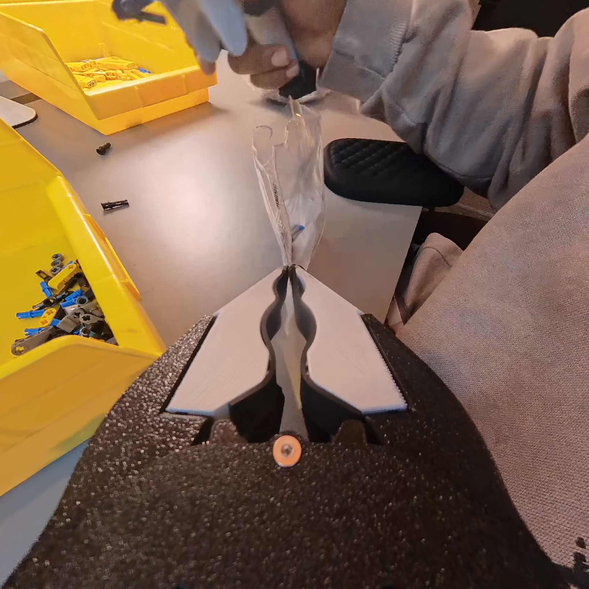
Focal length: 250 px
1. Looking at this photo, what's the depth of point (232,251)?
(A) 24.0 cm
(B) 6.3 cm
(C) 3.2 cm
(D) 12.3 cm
A
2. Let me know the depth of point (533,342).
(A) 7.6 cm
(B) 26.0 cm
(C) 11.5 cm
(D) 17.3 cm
C
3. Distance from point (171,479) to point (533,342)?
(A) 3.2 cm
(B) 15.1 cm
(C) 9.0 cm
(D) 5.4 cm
B
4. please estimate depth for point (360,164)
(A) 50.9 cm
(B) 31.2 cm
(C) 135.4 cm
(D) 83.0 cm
B
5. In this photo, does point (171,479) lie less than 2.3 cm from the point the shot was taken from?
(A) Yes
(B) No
B
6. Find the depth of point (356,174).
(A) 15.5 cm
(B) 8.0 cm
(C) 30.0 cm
C
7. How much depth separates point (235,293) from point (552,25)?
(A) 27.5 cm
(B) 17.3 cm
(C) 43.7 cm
C
